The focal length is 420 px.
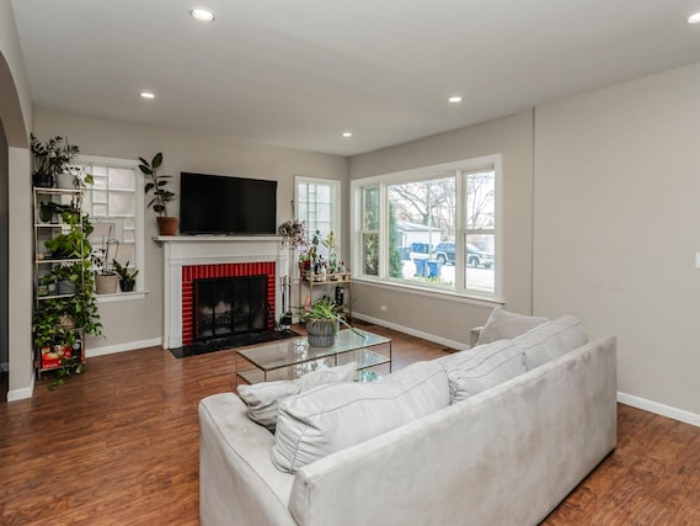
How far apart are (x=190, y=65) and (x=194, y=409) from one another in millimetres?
2558

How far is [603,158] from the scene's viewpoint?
139 inches

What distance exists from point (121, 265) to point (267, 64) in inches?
116

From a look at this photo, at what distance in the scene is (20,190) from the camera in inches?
127

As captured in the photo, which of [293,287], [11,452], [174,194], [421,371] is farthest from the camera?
[293,287]

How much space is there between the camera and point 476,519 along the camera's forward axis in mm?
1616

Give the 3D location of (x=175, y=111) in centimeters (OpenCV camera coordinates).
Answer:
(-172, -149, 408)

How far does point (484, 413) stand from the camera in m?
1.62

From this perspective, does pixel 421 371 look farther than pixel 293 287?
No

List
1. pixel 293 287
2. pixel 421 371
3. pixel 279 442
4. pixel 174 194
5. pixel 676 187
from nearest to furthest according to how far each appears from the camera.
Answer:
pixel 279 442 → pixel 421 371 → pixel 676 187 → pixel 174 194 → pixel 293 287

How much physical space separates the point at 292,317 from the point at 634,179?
4191 millimetres

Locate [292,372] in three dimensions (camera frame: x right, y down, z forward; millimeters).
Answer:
(-448, 844, 3221)

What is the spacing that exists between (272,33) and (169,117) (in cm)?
226

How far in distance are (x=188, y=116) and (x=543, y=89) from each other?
3335 millimetres

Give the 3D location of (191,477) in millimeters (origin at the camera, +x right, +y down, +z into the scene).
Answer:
(-892, 1201, 2327)

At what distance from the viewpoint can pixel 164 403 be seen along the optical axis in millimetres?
3299

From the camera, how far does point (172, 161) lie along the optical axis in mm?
4879

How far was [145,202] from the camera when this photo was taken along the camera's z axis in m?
4.74

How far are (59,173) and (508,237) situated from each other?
14.7 ft

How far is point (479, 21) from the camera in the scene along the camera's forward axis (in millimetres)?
2413

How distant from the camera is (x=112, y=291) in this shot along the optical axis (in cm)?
451

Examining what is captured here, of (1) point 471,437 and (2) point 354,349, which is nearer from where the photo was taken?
(1) point 471,437
